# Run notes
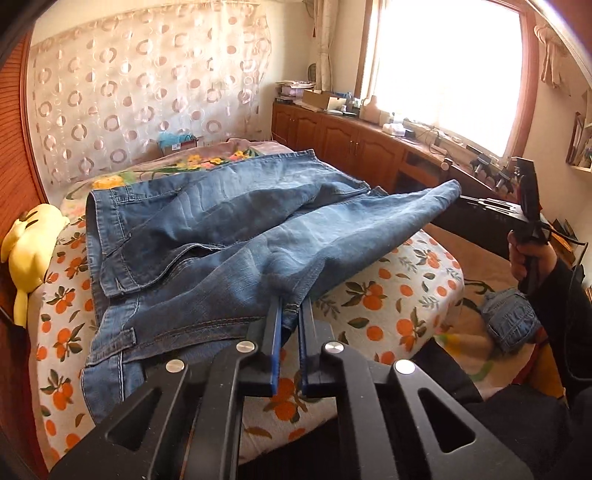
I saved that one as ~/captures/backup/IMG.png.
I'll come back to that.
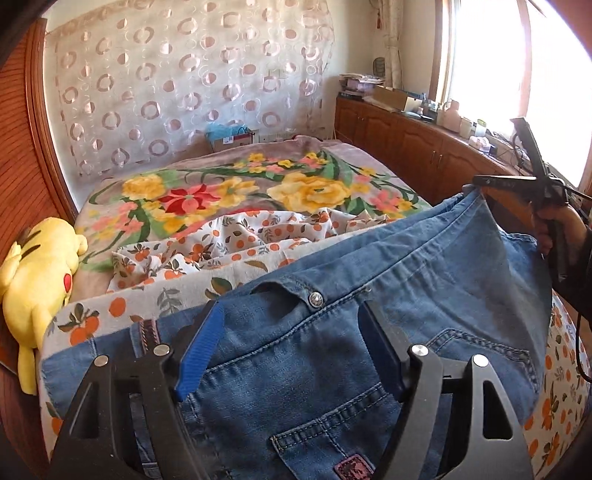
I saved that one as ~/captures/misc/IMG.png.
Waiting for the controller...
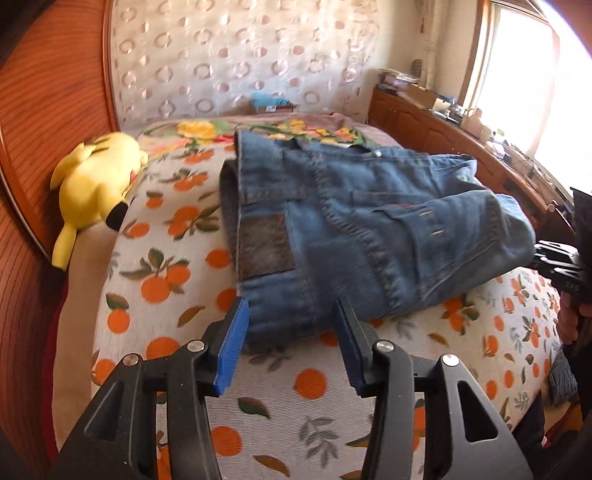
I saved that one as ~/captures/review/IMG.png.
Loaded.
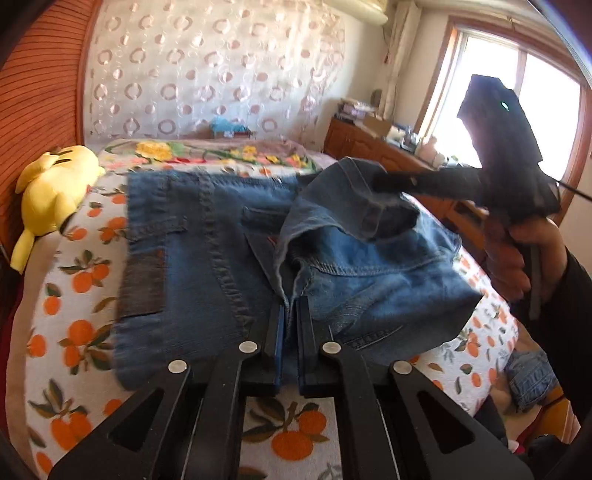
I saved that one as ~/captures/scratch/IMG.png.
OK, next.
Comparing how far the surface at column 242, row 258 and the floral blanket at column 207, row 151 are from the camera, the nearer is the surface at column 242, row 258.
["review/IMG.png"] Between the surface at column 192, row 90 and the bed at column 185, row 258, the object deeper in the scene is the surface at column 192, row 90.
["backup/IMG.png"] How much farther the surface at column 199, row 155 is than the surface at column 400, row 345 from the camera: 971 mm.
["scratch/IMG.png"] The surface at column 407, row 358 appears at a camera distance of 155 mm.
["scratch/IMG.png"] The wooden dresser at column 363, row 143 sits 1695 mm from the camera.
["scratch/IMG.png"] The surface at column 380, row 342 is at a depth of 154 mm.
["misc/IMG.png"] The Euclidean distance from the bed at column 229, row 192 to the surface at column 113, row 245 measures 439 mm.
